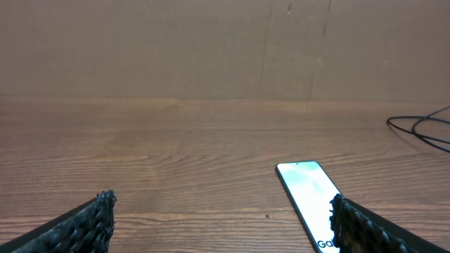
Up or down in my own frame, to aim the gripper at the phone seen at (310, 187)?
down
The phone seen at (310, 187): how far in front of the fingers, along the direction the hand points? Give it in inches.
7.5
